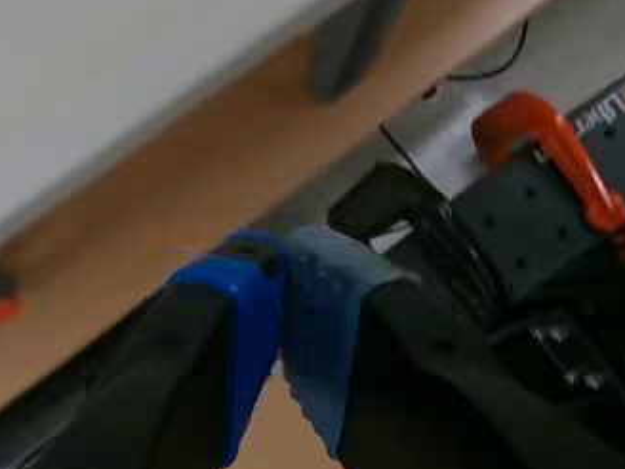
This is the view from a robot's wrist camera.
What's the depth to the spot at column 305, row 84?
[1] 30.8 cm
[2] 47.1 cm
[2] 47.1 cm

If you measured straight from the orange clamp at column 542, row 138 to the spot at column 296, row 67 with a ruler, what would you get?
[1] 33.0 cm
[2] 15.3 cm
[2] 15.3 cm

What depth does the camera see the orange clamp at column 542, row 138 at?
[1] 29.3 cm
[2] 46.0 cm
[2] 46.0 cm

